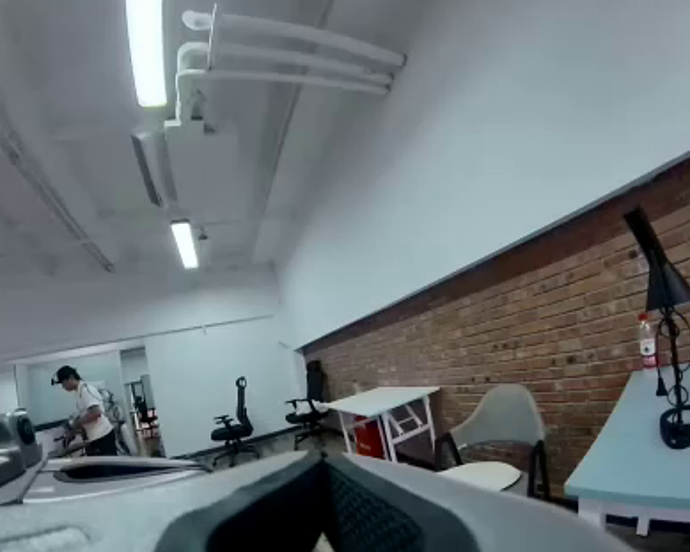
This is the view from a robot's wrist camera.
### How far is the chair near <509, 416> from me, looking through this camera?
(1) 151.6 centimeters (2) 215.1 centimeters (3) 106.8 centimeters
3

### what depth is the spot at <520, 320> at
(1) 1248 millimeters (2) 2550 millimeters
1

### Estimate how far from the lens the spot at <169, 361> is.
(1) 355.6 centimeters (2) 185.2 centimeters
1

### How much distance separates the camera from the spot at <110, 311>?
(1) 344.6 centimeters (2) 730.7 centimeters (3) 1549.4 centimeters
1

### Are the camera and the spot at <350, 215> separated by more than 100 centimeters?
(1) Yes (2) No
1

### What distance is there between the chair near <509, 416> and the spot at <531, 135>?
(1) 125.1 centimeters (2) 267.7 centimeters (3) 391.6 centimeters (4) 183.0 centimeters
1

